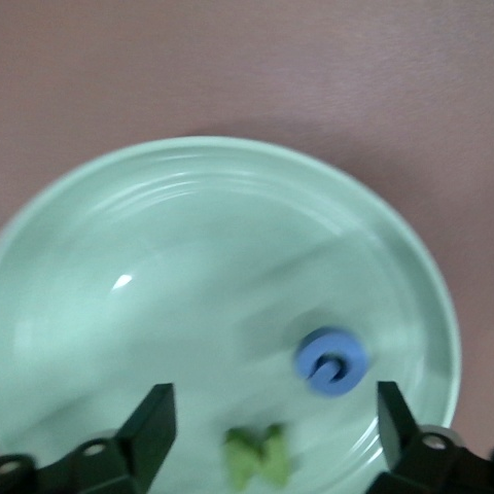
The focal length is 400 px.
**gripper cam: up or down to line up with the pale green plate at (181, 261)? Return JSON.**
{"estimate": "up"}

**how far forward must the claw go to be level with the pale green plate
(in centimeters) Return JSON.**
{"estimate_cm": 1.5}

